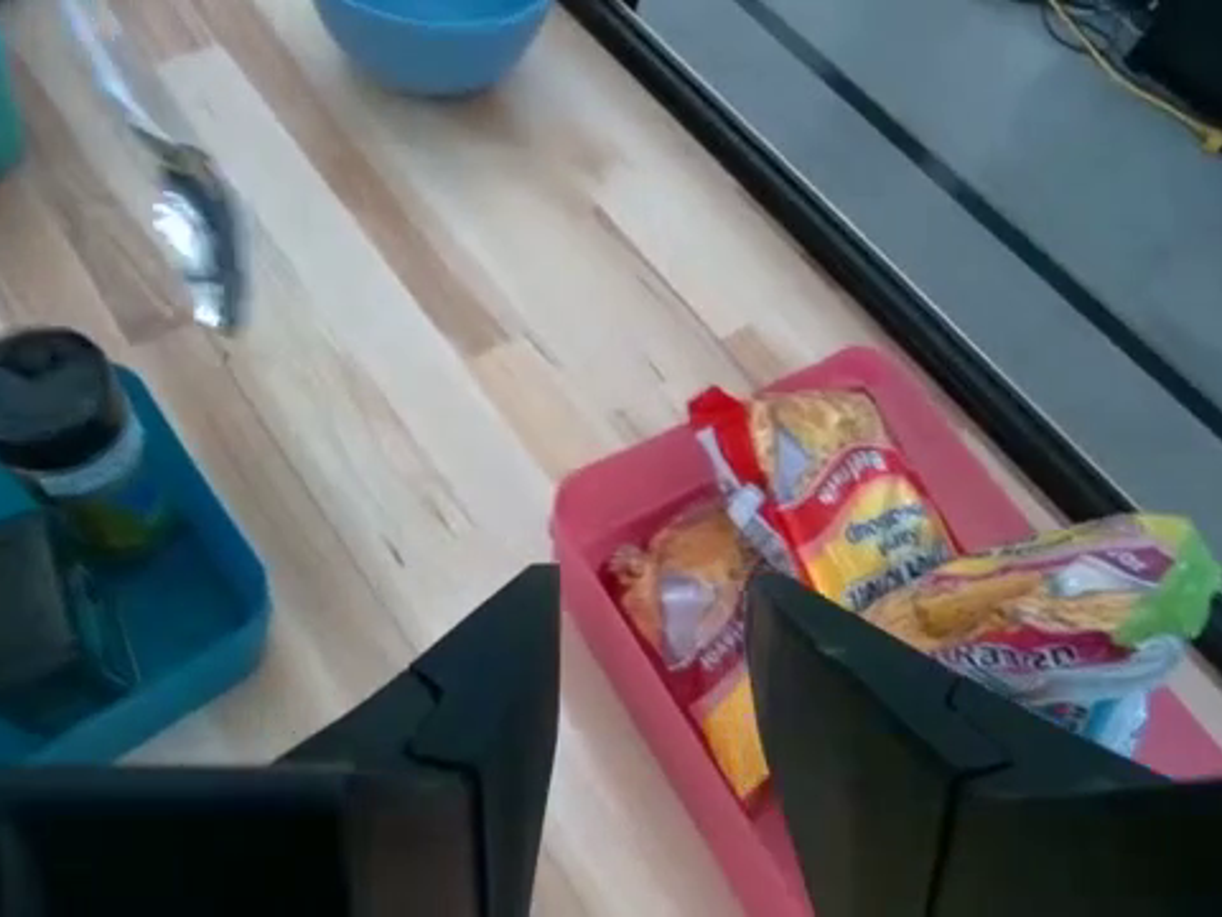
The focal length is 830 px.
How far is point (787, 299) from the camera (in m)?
0.48
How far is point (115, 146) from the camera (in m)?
0.45
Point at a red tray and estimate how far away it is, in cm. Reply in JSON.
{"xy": [627, 492], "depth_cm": 34.3}
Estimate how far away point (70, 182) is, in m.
0.43
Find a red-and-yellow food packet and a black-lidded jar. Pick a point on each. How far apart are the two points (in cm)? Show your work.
Red-and-yellow food packet: pixel (798, 444), depth ≈ 32.5 cm
Black-lidded jar: pixel (47, 408), depth ≈ 25.8 cm
Offset across the image ≈ 25.3 cm
Depth offset = 32.5 - 25.8 = 6.7 cm
Total distance = √(offset across the image² + depth offset²) = √(25.3² + 6.7²) = 26.2 cm
